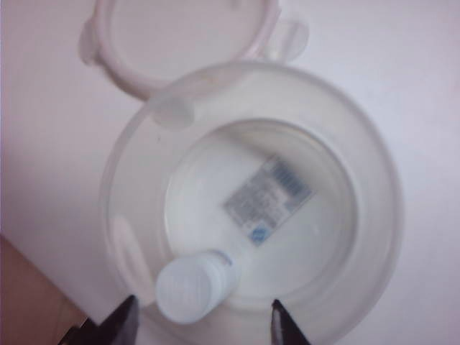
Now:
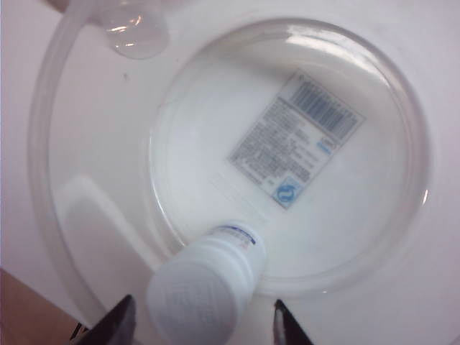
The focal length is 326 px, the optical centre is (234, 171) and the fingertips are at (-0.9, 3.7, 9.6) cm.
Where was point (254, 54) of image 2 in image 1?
[248, 138]
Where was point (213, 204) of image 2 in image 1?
[206, 236]
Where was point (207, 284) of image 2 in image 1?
[196, 278]
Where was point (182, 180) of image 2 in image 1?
[186, 216]
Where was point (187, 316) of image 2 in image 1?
[180, 297]
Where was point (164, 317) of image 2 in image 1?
[165, 294]
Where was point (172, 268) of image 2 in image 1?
[175, 265]
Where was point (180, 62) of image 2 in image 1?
[198, 136]
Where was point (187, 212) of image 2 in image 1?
[186, 239]
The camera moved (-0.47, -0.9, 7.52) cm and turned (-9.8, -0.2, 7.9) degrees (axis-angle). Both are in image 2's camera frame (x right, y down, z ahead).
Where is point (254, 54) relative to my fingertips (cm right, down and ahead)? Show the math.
Same point in image 1: (248, 138)
Lens distortion: small
Without the rotation = (248, 138) rotated by (9.8, 0.2, -7.9) degrees = (241, 78)
Disparity in y = 78 - 54 = 24 px
Pixels from centre = 78 - 171 = -93 px
Depth = (focal length × move down - pixels from centre × move ahead) / disparity = (326 × (-0.9) - (-93) × 7.52) / 24 = (-293.4 - (-699.36)) / 24 = 405.96 / 24 = 16.9 cm
Right of the camera = (x - centre x) × depth / focal length = (254 - 234) × 16.9 / 326 = 1.0 cm
Down from the camera = (y - centre y) × depth / focal length = (54 - 171) × 16.9 / 326 = -6.1 cm
Offset = (right, down, depth) - fingertips = (1.0, -6.1, 16.9) - (-0.9, 3.7, 9.6) = (1.9, -9.8, 7.3) cm
Is that point where the fingertips would close? no
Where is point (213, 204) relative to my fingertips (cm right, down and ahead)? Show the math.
Same point in image 1: (206, 236)
Lens distortion: small
Without the rotation = (206, 236) rotated by (9.8, 0.2, -7.9) degrees = (213, 183)
Disparity in y = 183 - 204 = -21 px
Pixels from centre = 183 - 171 = 12 px
Depth = (focal length × move down - pixels from centre × move ahead) / disparity = (326 × (-0.9) - 12 × 7.52) / (-21) = (-293.4 - 90.24) / (-21) = -383.64 / (-21) = 18.3 cm
Right of the camera = (x - centre x) × depth / focal length = (213 - 234) × 18.3 / 326 = -1.2 cm
Down from the camera = (y - centre y) × depth / focal length = (204 - 171) × 18.3 / 326 = 1.9 cm
Offset = (right, down, depth) - fingertips = (-1.2, 1.9, 18.3) - (-0.9, 3.7, 9.6) = (-0.3, -1.8, 8.7) cm
Is that point where the fingertips would close? no
